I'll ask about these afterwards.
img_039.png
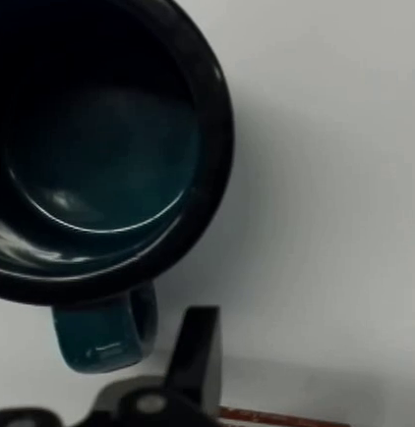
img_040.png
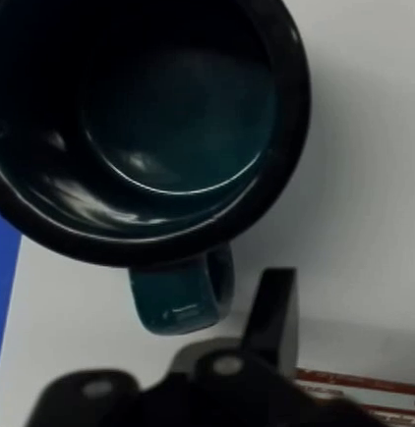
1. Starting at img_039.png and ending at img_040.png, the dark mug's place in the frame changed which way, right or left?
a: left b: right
b: right
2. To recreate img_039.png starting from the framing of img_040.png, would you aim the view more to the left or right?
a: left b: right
b: right
